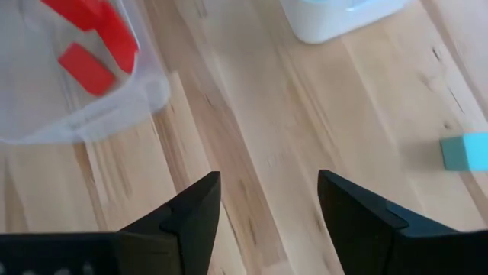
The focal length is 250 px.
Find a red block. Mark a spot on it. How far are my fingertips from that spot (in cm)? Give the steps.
Where the fingertips would meet: at (273, 180), depth ≈ 10.9 cm
Red block: at (80, 63), depth ≈ 28.3 cm
Forward = object depth - fingertip depth = 28.3 - 10.9 = 17.4 cm
Right of the fingertips ≈ -20.6 cm
Down from the fingertips ≈ -10.5 cm
Distance = √(forward² + right² + down²) = √(17.4² + (-20.6)² + (-10.5)²) = 28.9 cm
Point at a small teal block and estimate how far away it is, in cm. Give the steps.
Position in the image: (465, 148)
Edge pixels: (464, 135), (464, 170)
Span in the image = 170 - 135 = 35 px
Actual span ≈ 3.0 cm
Distance = focal length · actual span / span in the image = 250 · 3.0 / 35 = 21.4 cm
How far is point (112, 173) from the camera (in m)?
0.279
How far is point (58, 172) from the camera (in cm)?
28.8
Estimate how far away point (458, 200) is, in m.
0.229
